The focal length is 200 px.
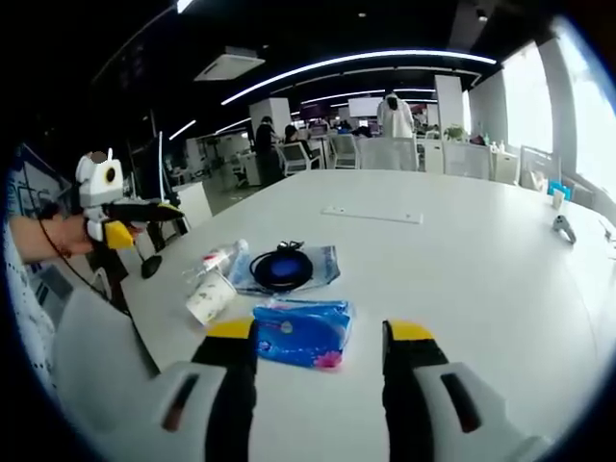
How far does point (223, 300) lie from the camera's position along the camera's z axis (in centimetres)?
29.1

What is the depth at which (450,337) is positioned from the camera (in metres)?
0.20

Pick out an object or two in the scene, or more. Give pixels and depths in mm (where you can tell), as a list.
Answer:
- black cable coil [282,267]
- thin white strip [372,214]: 558 mm
- clear pouch [322,262]
- blue pack [301,334]: 243 mm
- paper cup [210,295]: 276 mm
- plastic bottle [224,257]: 386 mm

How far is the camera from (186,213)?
1781 millimetres

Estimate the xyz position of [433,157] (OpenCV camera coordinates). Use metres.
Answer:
(1.686, -1.107, 2.413)

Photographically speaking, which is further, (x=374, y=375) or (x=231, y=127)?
(x=231, y=127)

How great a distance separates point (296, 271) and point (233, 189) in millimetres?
4714

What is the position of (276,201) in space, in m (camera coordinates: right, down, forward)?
(-0.157, -0.128, 0.782)

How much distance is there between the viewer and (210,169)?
196.07 inches

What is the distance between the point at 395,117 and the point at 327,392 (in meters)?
2.69

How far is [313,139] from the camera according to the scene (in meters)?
3.57

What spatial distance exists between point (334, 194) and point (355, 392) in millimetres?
666

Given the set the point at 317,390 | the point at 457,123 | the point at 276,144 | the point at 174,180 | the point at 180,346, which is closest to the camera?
the point at 317,390

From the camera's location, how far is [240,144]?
16.510 feet

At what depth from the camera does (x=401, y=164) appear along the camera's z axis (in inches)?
54.22

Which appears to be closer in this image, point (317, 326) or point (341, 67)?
point (317, 326)

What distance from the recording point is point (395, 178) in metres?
0.86

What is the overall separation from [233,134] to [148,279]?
5.96 m
